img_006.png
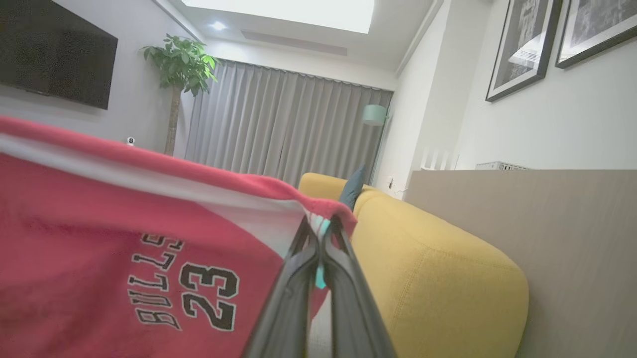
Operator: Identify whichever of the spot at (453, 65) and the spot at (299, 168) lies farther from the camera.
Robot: spot at (299, 168)
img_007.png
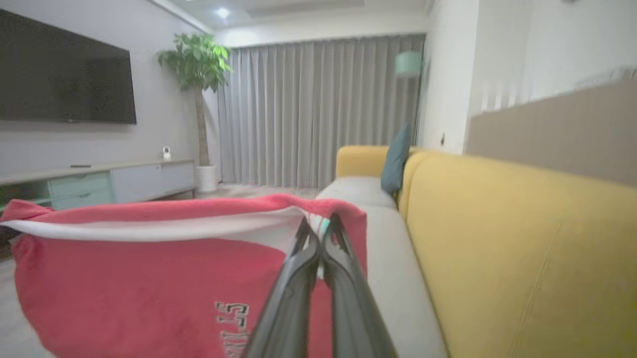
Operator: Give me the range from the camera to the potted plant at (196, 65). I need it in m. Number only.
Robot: 2.97
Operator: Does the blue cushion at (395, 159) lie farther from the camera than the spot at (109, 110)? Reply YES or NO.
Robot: NO.
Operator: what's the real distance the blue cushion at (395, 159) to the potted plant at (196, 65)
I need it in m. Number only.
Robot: 2.78
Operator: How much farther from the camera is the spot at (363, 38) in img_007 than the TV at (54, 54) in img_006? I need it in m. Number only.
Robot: 1.44
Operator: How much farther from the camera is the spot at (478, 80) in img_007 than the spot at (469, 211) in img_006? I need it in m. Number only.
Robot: 0.49
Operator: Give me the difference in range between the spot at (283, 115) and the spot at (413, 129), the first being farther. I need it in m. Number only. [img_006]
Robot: 1.87
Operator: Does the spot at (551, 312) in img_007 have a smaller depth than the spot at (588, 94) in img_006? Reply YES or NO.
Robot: YES.
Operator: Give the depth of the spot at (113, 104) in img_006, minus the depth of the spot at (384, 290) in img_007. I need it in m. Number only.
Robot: 1.90
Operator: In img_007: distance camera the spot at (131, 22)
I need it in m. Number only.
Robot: 2.39
